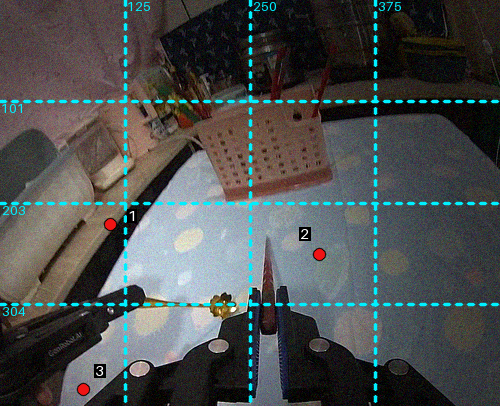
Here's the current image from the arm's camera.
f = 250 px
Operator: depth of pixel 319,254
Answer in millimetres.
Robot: 285
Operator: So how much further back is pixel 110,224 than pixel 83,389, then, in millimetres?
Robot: 269
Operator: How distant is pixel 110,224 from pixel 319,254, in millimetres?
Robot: 438
